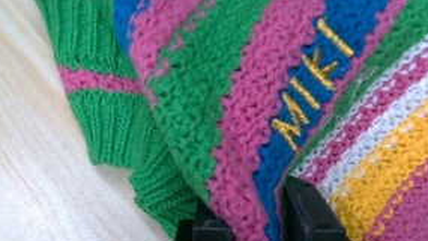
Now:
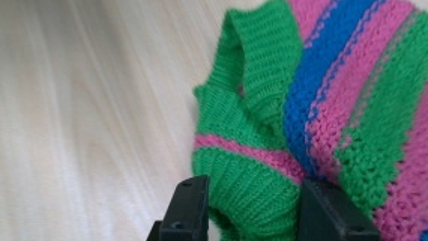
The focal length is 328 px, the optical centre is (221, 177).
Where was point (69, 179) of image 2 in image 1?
out of view
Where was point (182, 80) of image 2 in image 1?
out of view
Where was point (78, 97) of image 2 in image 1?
out of view
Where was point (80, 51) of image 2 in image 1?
out of view
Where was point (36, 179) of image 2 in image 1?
out of view
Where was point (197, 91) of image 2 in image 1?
out of view
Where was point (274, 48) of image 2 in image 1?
out of view
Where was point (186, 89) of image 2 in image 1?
out of view
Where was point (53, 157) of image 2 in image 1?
out of view
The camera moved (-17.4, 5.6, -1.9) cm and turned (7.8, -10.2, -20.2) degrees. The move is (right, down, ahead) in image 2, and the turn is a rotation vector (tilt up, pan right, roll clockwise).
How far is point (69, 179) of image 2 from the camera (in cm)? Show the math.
Match in image 1: out of view, so can't triangulate
Estimated depth ≈ 16.1 cm
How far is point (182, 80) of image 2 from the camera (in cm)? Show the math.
Match in image 1: out of view, so can't triangulate
Estimated depth ≈ 16.9 cm
